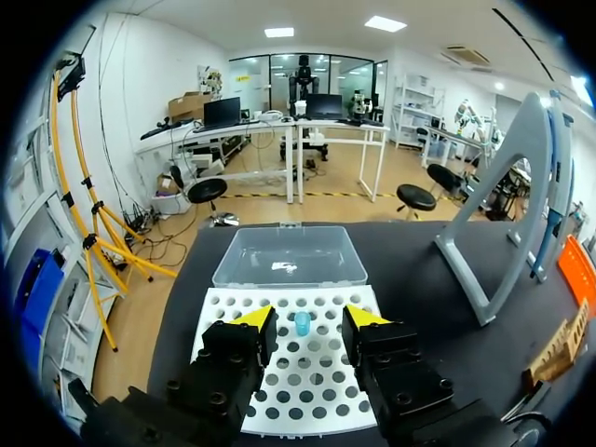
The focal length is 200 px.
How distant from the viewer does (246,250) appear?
23.8 centimetres

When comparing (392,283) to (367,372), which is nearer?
(367,372)

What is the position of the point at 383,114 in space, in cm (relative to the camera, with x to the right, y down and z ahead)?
(204.4, -323.2, 438.1)

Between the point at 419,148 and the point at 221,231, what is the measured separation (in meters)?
4.82

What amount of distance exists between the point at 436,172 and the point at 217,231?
5.023 ft

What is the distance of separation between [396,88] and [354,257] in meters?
4.85

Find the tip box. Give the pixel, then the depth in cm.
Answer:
(307, 386), 8.9 cm

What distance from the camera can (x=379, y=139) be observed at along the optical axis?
13.770ft

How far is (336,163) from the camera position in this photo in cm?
268.5

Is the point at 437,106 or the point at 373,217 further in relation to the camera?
the point at 437,106

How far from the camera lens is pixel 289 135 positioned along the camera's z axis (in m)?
1.39

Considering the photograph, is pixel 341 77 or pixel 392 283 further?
pixel 341 77

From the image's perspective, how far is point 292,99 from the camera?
7.710 ft

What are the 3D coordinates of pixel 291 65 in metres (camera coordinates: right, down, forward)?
(-0.421, -4.462, 3.847)

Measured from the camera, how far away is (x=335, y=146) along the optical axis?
3387 millimetres

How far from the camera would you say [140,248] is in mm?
1307

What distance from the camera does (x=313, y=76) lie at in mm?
2155

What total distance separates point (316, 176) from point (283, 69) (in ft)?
13.42
